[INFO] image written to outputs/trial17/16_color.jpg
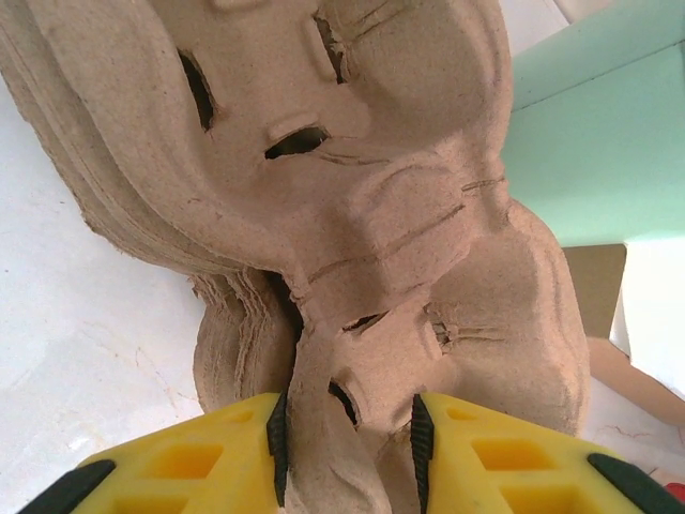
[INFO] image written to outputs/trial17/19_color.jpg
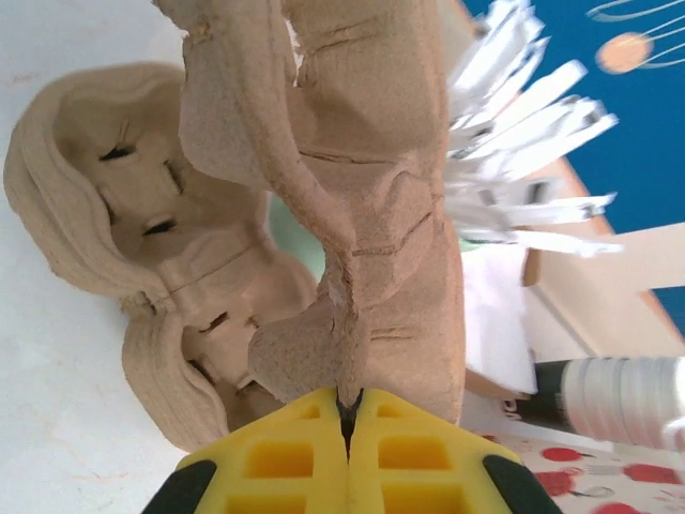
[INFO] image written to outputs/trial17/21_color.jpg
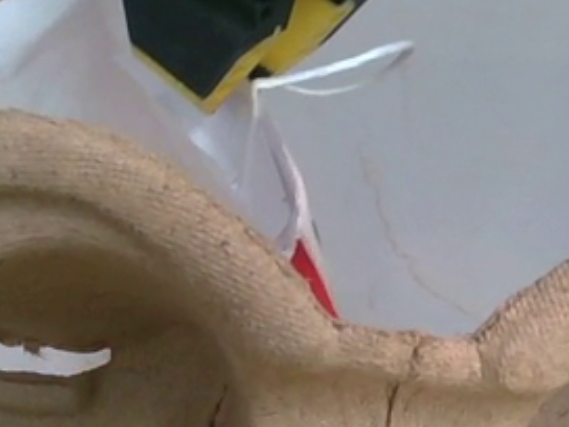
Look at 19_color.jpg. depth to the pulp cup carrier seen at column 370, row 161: 10.9 cm.
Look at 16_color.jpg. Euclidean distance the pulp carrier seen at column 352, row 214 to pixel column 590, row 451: 5.8 cm.
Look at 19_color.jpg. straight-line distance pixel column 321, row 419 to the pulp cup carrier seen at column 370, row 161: 6.4 cm.
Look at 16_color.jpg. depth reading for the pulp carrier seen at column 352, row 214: 8.8 cm.
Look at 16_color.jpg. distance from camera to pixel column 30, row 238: 15.5 cm.
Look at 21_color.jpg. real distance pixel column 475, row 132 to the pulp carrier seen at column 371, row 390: 55.4 cm.
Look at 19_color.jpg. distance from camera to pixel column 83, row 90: 18.5 cm.
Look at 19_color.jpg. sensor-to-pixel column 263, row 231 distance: 23.4 cm.
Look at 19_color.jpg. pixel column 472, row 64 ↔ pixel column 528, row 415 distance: 39.8 cm.
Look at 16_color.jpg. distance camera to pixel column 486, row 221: 12.0 cm.
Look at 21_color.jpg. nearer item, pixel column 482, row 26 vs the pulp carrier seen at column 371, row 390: The pulp carrier seen at column 371, row 390.
